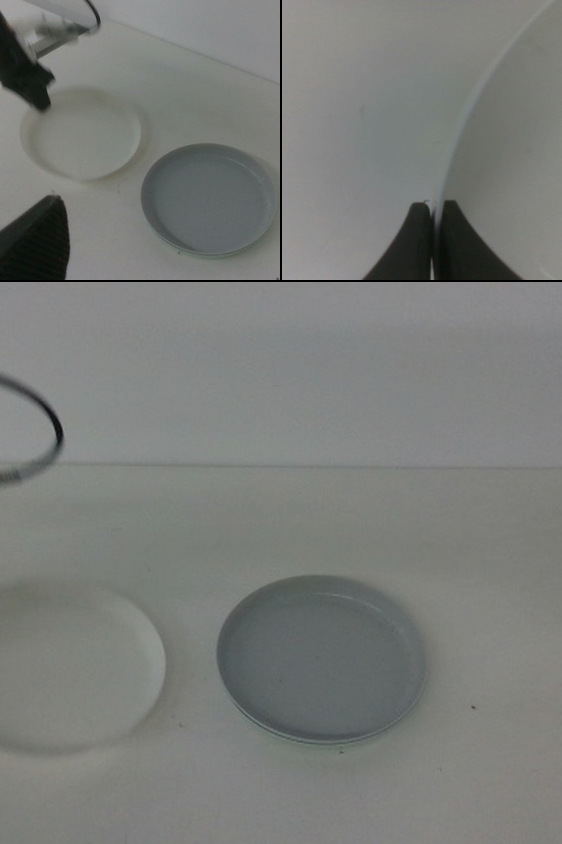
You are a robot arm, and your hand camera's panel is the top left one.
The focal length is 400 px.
**Confirm or deny: the grey bowl at (209, 199) is wider than 20 inches. Reply YES or NO.**
NO.

**If I'm looking through this camera, how far away is the grey bowl at (209, 199)? Use a full sentence.**
Measured from the camera, the grey bowl at (209, 199) is 22.2 inches away.

**What's the 3D distance the grey bowl at (209, 199) to the white bowl at (82, 132)? Use a full sentence.**
A straight line from the grey bowl at (209, 199) to the white bowl at (82, 132) would be 9.7 inches long.

